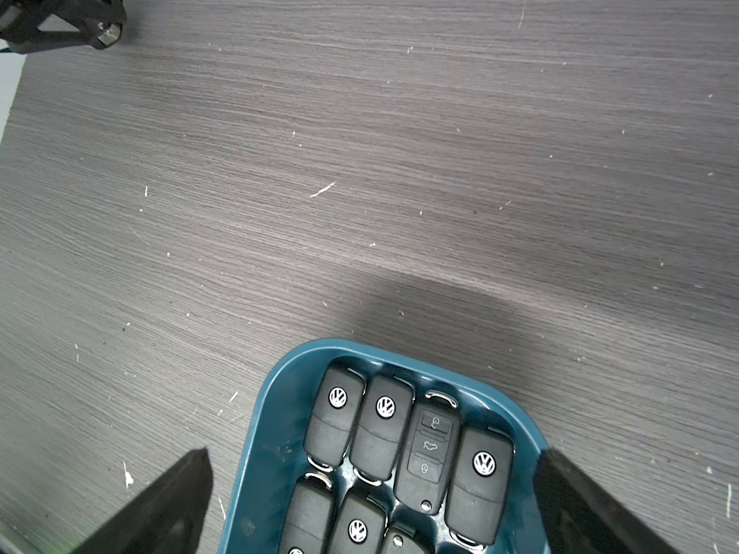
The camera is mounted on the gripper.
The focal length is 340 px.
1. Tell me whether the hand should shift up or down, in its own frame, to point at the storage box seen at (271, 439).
down
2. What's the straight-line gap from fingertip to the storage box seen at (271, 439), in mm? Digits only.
140
